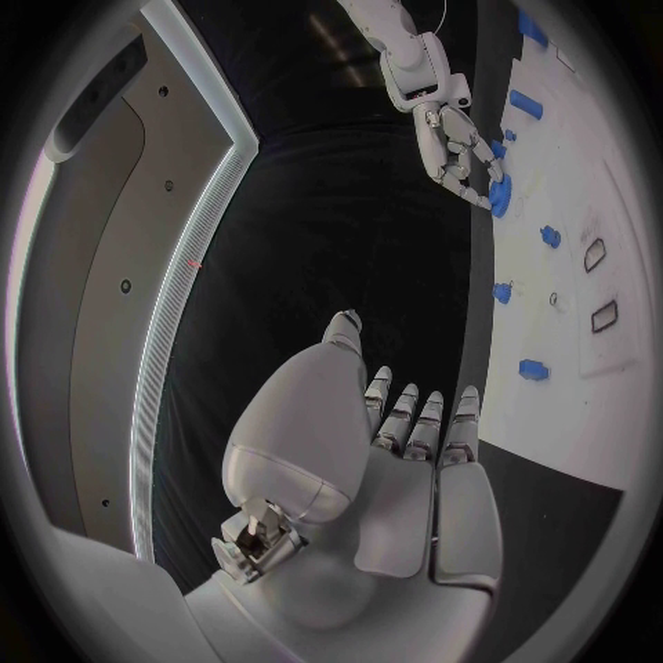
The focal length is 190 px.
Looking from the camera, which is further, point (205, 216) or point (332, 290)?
point (205, 216)

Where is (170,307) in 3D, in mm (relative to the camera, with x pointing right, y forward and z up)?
(-1152, 1002, 138)

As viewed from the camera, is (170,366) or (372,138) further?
(170,366)

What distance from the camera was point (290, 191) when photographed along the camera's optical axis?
3.031 ft

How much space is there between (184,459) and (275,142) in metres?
1.887

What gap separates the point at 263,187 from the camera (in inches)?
40.91

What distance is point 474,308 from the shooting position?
11.03 inches

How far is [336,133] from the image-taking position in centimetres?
93.3

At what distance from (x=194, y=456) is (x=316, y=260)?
1.059 meters

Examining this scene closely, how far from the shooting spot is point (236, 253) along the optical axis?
966 millimetres

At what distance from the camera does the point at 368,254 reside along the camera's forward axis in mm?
690

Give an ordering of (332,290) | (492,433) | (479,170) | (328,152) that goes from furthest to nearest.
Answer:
1. (328,152)
2. (332,290)
3. (479,170)
4. (492,433)

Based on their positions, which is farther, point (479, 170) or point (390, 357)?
point (390, 357)

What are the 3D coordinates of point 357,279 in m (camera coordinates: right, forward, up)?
(0.080, 0.684, 0.156)

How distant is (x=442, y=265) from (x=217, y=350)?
1061 mm

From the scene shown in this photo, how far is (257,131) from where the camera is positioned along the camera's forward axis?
110.7 cm

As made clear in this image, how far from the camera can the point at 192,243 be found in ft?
3.435

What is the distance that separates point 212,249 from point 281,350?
2.970 ft

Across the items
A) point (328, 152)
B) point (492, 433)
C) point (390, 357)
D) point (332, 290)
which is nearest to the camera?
point (492, 433)

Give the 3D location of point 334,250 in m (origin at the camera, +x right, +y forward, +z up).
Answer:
(-0.002, 0.741, 0.267)

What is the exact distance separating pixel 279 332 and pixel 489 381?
0.704m

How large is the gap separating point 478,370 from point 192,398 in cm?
123.3

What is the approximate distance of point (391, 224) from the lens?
0.684m
